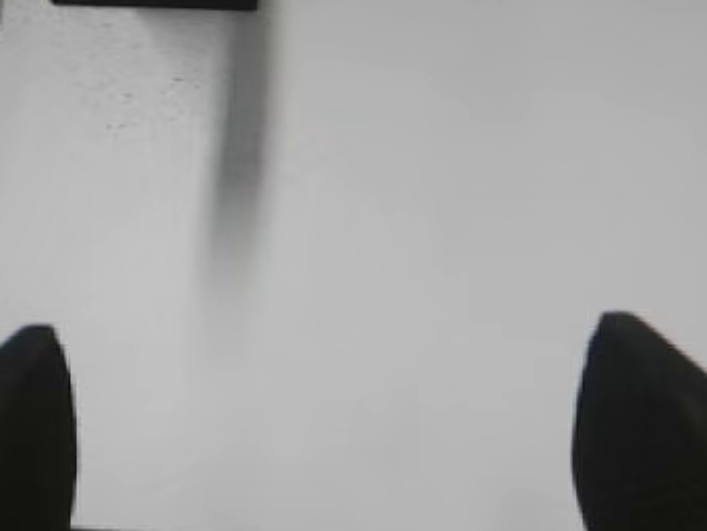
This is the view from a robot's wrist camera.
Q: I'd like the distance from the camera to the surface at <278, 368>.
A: about 34 cm
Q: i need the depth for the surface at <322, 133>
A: about 36 cm
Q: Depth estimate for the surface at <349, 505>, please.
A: about 33 cm
